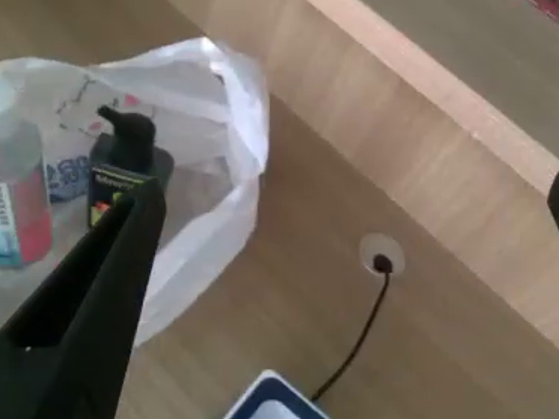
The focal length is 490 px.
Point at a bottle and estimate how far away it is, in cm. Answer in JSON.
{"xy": [128, 163], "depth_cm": 39.4}
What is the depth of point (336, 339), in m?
0.476
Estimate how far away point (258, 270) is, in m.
0.487
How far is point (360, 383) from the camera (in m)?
0.461
